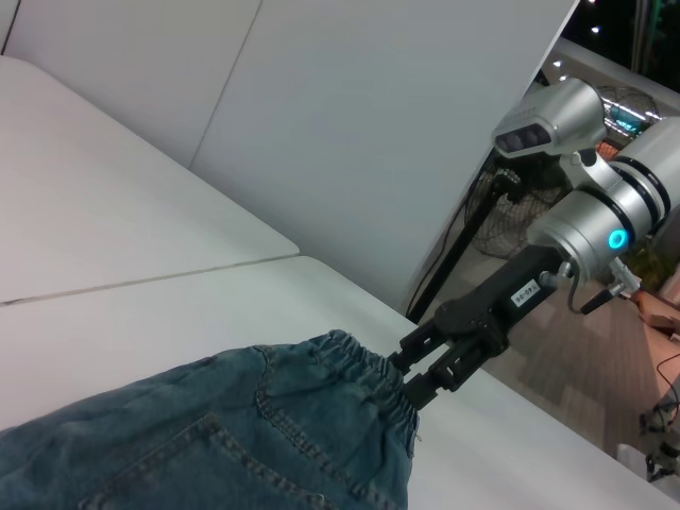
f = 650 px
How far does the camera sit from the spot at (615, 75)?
657.1 centimeters.
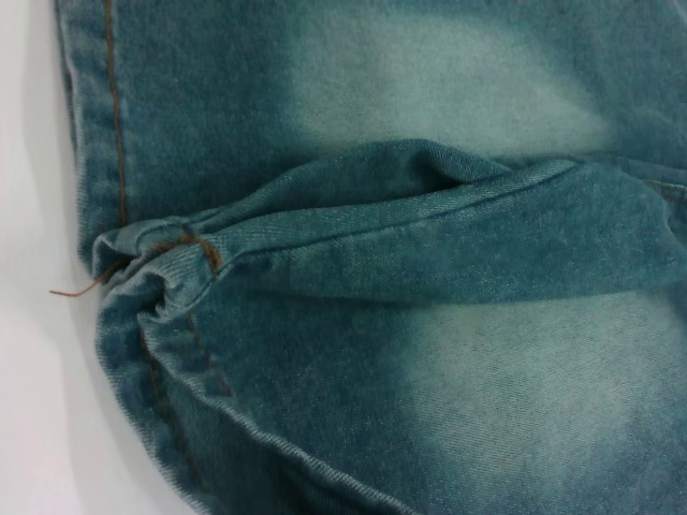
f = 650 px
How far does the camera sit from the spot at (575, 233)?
28.2 centimeters.
